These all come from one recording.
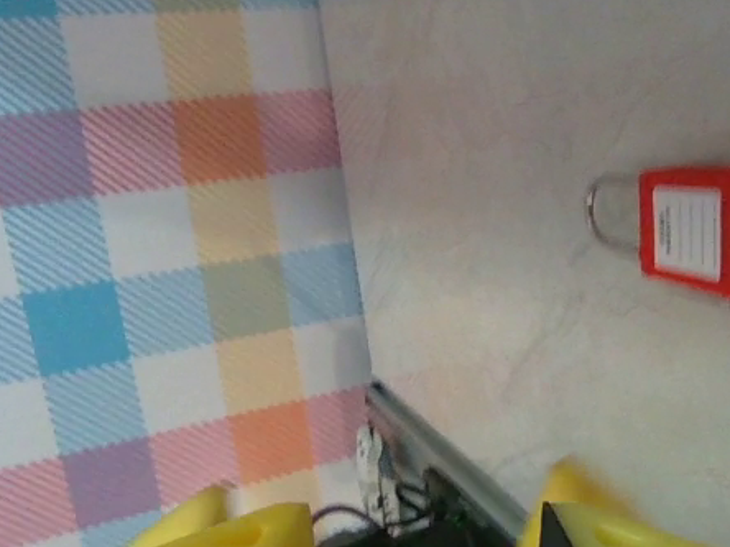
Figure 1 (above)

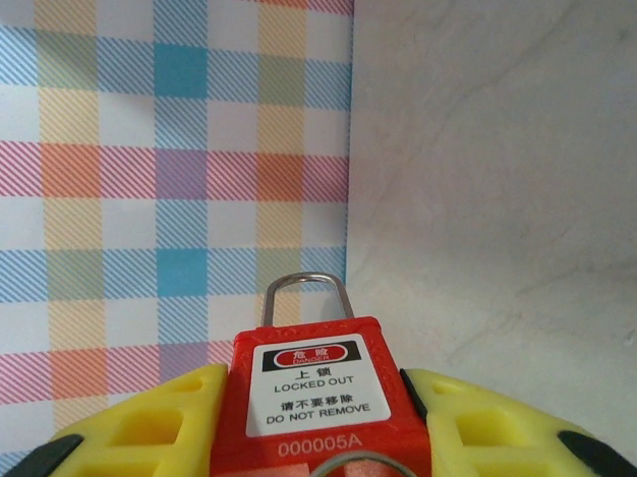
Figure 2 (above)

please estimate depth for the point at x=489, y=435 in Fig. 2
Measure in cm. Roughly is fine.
7
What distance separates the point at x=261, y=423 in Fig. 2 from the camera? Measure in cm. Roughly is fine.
7
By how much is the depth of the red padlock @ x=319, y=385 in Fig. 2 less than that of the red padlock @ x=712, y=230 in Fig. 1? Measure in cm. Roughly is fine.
11
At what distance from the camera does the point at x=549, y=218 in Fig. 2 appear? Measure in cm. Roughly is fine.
30
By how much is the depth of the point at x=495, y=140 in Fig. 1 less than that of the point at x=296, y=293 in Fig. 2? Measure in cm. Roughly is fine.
41
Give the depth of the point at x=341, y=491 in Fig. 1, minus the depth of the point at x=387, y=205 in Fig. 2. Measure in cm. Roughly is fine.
21
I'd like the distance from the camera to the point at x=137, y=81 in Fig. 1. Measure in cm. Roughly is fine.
68
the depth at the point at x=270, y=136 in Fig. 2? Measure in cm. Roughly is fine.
73
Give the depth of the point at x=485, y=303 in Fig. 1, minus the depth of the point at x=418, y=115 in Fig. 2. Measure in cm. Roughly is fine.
-8
